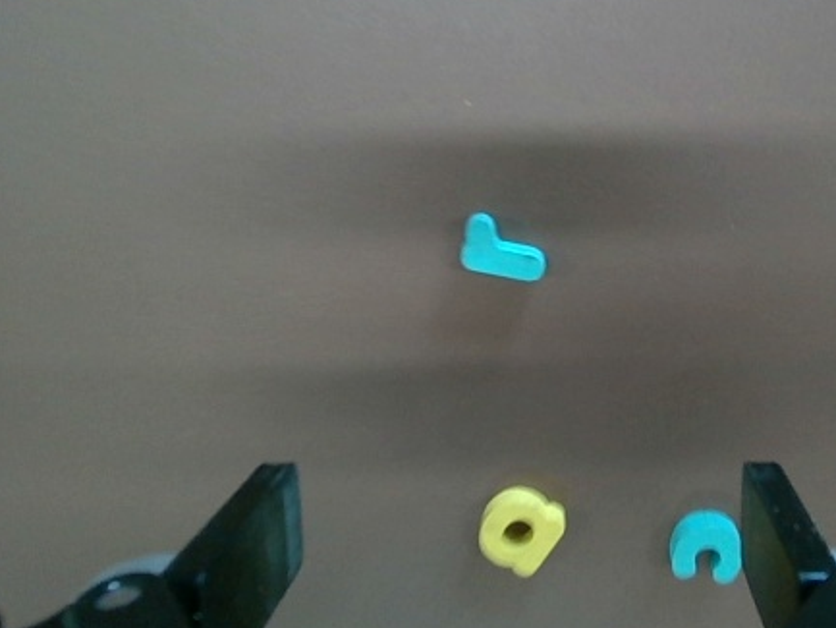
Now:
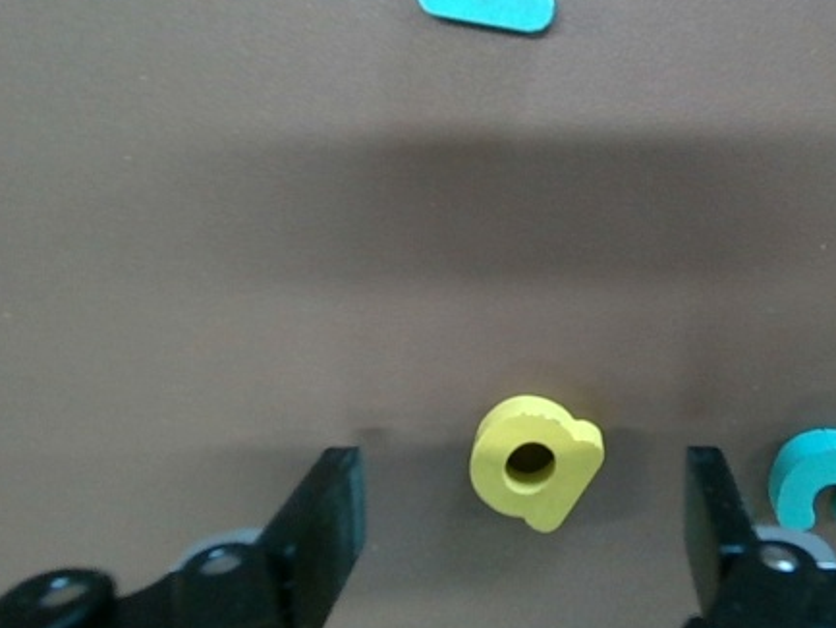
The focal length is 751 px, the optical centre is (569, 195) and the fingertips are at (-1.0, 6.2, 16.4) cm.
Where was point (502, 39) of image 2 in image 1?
[511, 284]
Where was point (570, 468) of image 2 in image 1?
[543, 536]
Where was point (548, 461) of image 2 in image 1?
[528, 531]
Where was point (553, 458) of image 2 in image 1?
[531, 530]
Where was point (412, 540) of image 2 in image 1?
[432, 587]
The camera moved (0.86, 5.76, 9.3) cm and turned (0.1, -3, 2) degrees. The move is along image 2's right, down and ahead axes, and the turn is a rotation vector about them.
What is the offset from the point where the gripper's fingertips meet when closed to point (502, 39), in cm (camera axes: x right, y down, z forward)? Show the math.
In image 1: (511, 284)
Lens distortion: small
With the camera's turn undone = (511, 284) rotated by (-0.1, 3, -2) degrees = (554, 286)
Shift in y = 286 - 39 = 247 px
Pixels from centre = 286 - 195 = 91 px
Depth = (focal length * move down - pixels from centre * move ahead) / shift = (751 * 5.76 - 91 * 9.3) / 247 = (4325.76 - 846.3) / 247 = 3479.46 / 247 = 14.1 cm
Right of the camera = (x - centre x) * depth / focal length = (502 - 569) * 14.1 / 751 = -1.3 cm
Down from the camera = (y - centre y) * depth / focal length = (39 - 195) * 14.1 / 751 = -2.9 cm
Offset = (right, down, depth) - fingertips = (-1.3, -2.9, 14.1) - (-1.0, 6.2, 16.4) = (-0.3, -9.1, -2.3) cm
Between the fingers? no
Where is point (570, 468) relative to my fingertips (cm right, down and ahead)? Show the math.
In image 1: (543, 536)
Lens distortion: small
With the camera's turn undone = (543, 536) rotated by (-0.1, 3, -2) degrees = (594, 538)
Shift in y = 538 - 468 = 70 px
Pixels from centre = 538 - 195 = 343 px
Depth = (focal length * move down - pixels from centre * move ahead) / shift = (751 * 5.76 - 343 * 9.3) / 70 = (4325.76 - 3189.9) / 70 = 1135.86 / 70 = 16.2 cm
Right of the camera = (x - centre x) * depth / focal length = (570 - 569) * 16.2 / 751 = 0.0 cm
Down from the camera = (y - centre y) * depth / focal length = (468 - 195) * 16.2 / 751 = 5.9 cm
Offset = (right, down, depth) - fingertips = (0.0, 5.9, 16.2) - (-1.0, 6.2, 16.4) = (1.0, -0.3, -0.2) cm
Between the fingers? yes
